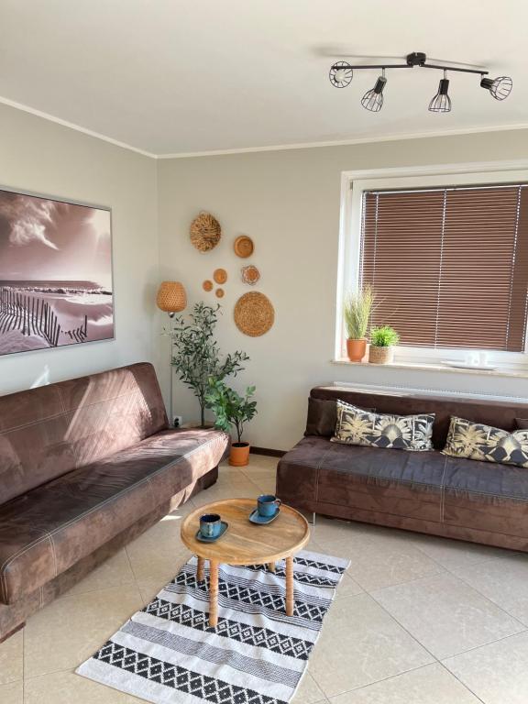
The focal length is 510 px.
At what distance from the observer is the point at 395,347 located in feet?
13.2

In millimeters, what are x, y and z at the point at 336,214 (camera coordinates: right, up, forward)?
(551, 1037, 3869)

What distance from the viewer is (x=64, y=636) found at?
2.16m

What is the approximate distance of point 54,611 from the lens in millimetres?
2316

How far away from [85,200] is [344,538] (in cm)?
284

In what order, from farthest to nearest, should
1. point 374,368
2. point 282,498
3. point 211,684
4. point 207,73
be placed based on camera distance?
point 374,368 > point 282,498 > point 207,73 > point 211,684

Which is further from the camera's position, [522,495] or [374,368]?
[374,368]

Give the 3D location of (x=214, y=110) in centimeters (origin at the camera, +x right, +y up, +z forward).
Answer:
(-30, 147, 311)

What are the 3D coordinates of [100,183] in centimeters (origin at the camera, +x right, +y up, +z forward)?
(-120, 123, 375)

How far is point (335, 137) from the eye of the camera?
369 centimetres

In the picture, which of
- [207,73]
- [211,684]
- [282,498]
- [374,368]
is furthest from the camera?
[374,368]

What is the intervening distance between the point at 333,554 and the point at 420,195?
261 cm

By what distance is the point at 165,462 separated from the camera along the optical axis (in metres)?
3.00

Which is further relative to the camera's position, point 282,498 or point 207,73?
point 282,498

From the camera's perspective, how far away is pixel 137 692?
1.86m

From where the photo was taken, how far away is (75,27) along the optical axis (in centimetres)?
210

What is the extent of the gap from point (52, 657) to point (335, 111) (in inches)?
124

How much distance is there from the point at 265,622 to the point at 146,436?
1.70 meters

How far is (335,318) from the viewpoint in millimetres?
3969

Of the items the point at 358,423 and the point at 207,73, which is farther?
the point at 358,423

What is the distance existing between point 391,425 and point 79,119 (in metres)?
2.86

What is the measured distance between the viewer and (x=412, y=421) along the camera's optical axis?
3363 mm

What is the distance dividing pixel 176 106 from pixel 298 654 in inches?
115
